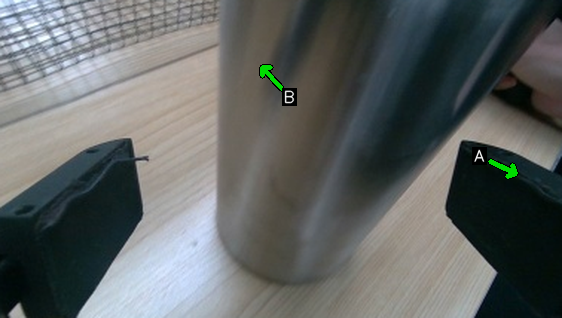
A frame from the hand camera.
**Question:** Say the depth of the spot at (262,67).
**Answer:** 90 millimeters

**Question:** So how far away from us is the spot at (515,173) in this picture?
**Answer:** 74 millimeters

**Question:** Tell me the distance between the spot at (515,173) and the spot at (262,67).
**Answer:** 67 millimeters

